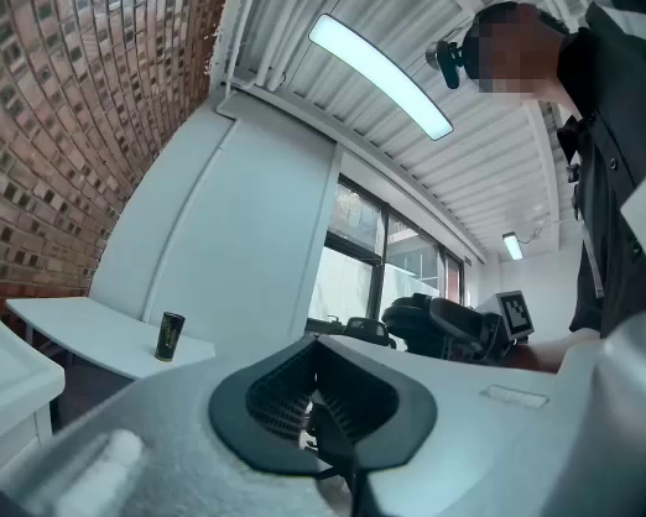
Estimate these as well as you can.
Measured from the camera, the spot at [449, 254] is 10.6 ft away.
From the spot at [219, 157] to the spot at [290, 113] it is 2.8 ft.
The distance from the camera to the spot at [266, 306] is 3.8 ft.
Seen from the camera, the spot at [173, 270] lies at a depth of 3.0 ft.
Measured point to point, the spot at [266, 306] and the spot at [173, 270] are 2.0 ft apart.
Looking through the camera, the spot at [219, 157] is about 3.7 ft away.
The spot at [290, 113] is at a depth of 4.7 ft.
